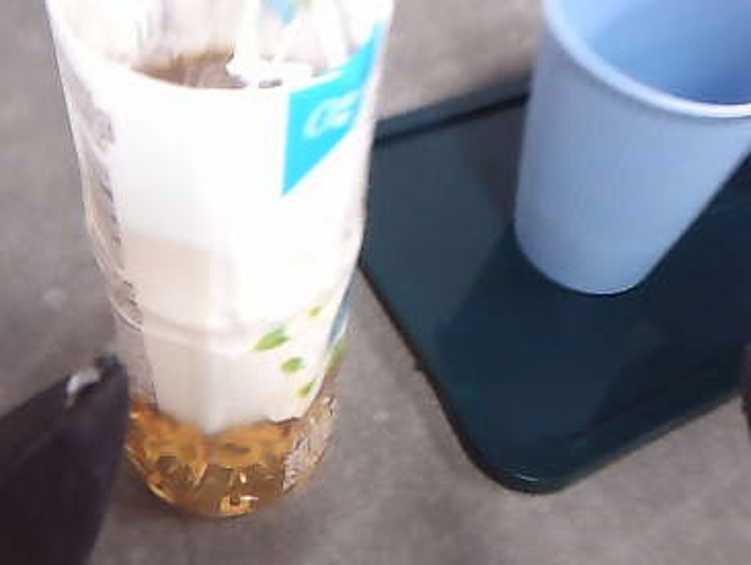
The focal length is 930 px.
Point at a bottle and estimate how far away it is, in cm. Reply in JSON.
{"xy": [220, 27], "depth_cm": 15.8}
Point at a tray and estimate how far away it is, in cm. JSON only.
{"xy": [557, 379], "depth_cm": 31.9}
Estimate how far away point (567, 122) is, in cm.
28.9
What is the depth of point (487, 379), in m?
0.315
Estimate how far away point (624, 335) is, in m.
0.335
